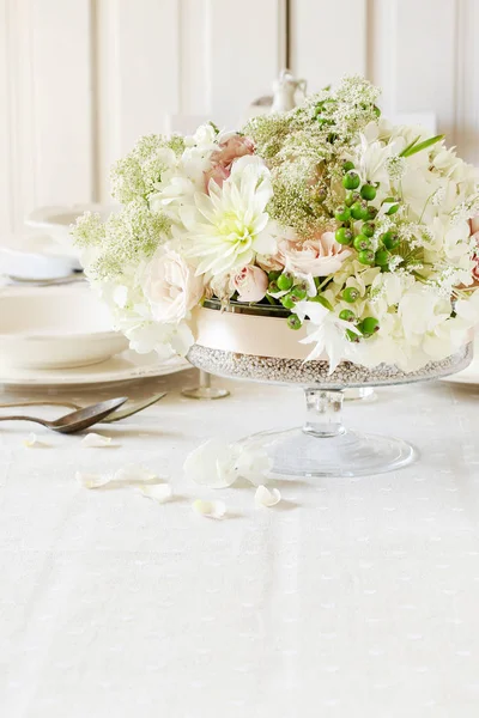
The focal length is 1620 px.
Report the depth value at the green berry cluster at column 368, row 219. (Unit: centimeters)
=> 131.1 centimeters
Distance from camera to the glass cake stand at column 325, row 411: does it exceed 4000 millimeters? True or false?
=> false
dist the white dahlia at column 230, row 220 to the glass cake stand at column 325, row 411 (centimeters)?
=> 23.1 centimeters
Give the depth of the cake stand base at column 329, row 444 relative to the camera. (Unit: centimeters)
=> 146.6 centimeters
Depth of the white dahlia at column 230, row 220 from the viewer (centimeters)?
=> 134.1 centimeters
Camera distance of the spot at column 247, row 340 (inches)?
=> 54.4 inches
